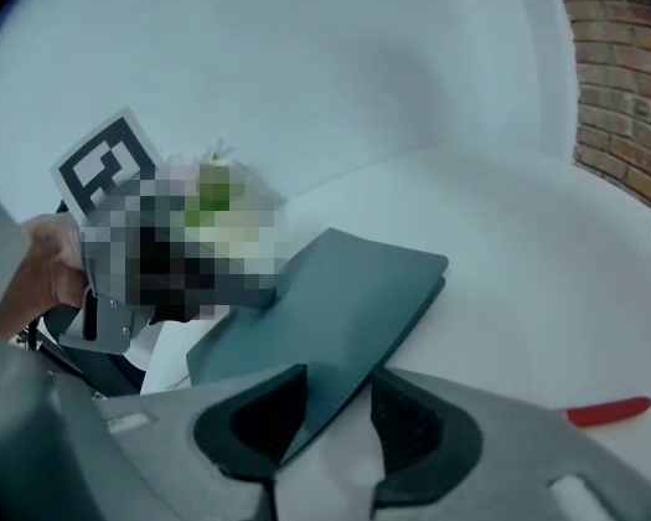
estimated 3D distance, point (x=336, y=200) to point (x=352, y=289):
9.1 in
point (x=352, y=289) or point (x=336, y=200) in front:
Point (x=352, y=289)
point (x=461, y=133) z-depth:
15.6 in
